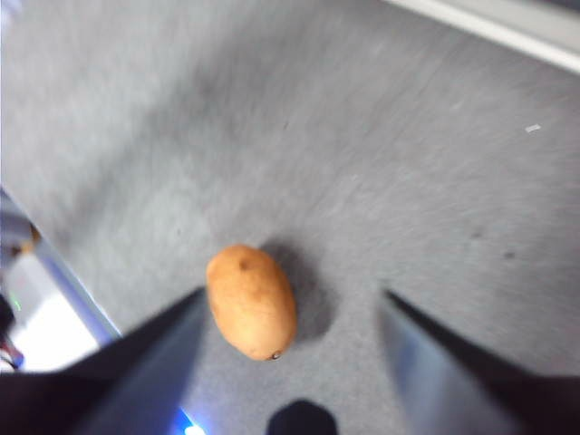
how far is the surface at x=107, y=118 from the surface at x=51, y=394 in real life 50.2 centimeters
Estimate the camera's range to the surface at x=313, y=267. 33.6 centimeters
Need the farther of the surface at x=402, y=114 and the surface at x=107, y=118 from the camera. the surface at x=107, y=118
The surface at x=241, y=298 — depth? 28.7 centimeters
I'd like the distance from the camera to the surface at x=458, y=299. 28.5 centimeters
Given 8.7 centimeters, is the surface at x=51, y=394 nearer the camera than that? yes
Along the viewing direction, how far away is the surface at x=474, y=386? 7.7 centimeters
